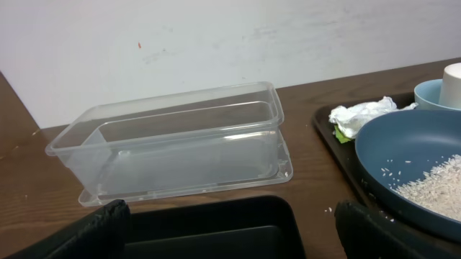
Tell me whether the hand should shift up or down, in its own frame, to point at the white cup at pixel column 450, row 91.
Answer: Down.
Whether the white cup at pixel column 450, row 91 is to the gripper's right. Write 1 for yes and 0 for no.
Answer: 1
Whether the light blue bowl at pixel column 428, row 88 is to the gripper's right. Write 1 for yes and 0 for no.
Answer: 1
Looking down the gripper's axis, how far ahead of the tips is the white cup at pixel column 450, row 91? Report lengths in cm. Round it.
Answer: 25 cm.
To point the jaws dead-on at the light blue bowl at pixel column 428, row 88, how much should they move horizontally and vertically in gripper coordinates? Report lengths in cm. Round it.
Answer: Right 32 cm / down 4 cm.
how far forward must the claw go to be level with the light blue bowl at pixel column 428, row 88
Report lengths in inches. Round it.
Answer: 12 in.
